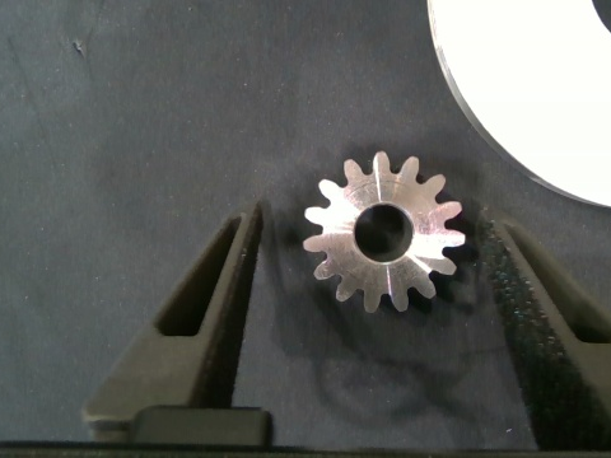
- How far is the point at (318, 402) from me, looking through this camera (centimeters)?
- Approx. 13.8 cm
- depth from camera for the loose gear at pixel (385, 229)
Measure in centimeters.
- Approx. 12.7 cm
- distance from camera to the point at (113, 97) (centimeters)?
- Approx. 13.4 cm
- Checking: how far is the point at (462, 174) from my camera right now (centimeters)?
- Approx. 12.6 cm
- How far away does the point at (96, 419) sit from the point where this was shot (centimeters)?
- Approx. 6.6 cm
